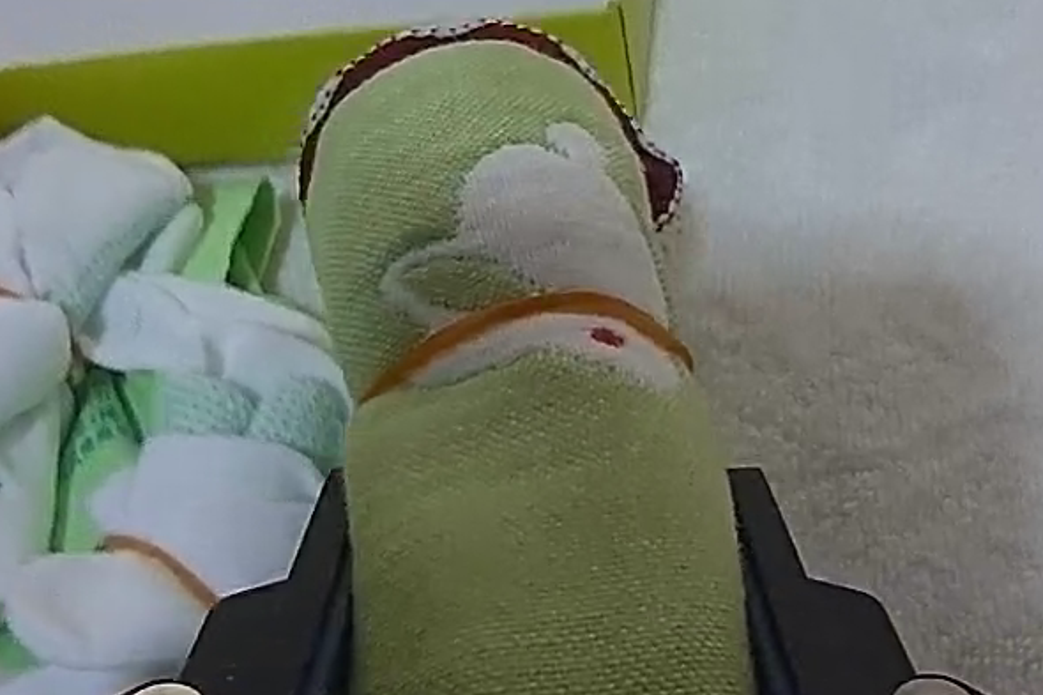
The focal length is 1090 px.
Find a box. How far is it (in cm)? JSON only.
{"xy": [186, 85], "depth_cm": 21.5}
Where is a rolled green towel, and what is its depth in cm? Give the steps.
Location: (541, 455)
Edges: (347, 497), (727, 480)
Size in pixels = √((727 - 347)² + (497 - 480)²) = 380 px
Physical size ≈ 3.6 cm
Depth = focal length × physical size / size in pixels = 1090 × 3.6 / 380 = 10.3 cm
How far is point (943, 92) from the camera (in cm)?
21.1
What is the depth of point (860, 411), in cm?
16.3
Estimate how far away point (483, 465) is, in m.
0.099
